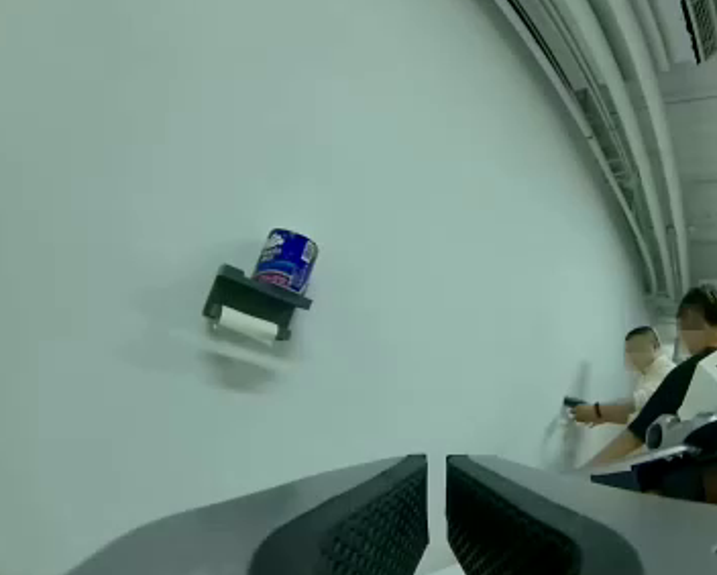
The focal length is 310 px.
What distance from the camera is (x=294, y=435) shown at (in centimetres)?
66.3

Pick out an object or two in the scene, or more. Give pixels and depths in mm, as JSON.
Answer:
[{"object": "holder", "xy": [253, 302], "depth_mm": 628}]

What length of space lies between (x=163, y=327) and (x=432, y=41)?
111.3cm

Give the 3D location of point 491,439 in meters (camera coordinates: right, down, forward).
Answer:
(0.491, 0.590, 1.019)

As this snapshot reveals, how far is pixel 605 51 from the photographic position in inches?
34.58

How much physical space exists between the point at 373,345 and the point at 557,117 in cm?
156.8

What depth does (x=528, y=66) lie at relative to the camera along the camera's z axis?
118.2 cm

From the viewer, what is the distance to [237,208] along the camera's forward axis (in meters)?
0.616

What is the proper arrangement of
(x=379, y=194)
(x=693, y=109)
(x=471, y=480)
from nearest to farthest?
(x=471, y=480)
(x=379, y=194)
(x=693, y=109)

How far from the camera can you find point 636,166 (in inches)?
54.60

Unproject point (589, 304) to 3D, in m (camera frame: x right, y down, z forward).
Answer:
(1.374, 0.093, 1.507)

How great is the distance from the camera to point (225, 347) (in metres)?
0.603

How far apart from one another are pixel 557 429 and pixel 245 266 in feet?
5.449

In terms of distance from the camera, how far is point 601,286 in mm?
1626

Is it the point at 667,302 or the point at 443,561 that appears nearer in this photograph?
the point at 443,561

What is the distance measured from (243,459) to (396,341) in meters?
0.460

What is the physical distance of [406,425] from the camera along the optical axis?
32.24 inches

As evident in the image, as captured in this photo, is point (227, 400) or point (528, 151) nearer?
point (227, 400)
